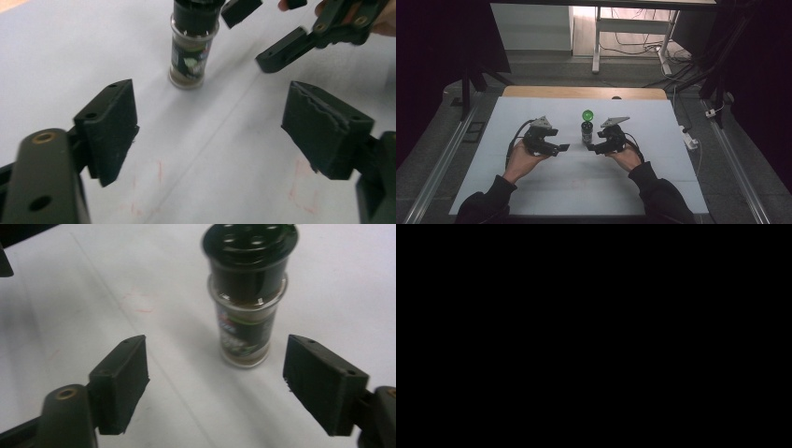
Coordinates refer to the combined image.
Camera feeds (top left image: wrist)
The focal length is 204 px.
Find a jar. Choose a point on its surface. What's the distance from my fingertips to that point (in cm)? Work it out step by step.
Where the fingertips would meet: pixel (207, 103), depth ≈ 10.8 cm
Jar: pixel (192, 51), depth ≈ 18.0 cm
Ahead = object depth - fingertip depth = 18.0 - 10.8 = 7.2 cm
Right of the fingertips ≈ -1.0 cm
Down from the fingertips ≈ -4.9 cm
Distance = √(ahead² + right² + down²) = √(7.2² + (-1.0)² + (-4.9)²) = 8.8 cm
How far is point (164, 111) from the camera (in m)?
0.214
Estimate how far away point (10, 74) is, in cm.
20.9
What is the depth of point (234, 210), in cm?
17.8
